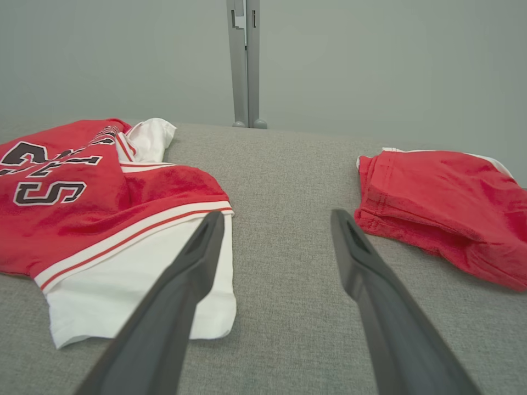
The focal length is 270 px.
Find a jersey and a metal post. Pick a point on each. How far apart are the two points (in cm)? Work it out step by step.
Jersey: pixel (26, 219), depth ≈ 22.9 cm
Metal post: pixel (240, 61), depth ≈ 65.8 cm
Gap in the image plane ≈ 37.8 cm
Depth gap = 65.8 - 22.9 = 42.9 cm
Distance = √(gap in the image plane² + depth gap²) = √(37.8² + 42.9²) = 57.2 cm
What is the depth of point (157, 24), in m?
0.62
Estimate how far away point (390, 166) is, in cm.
28.1
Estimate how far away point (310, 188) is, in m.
0.30
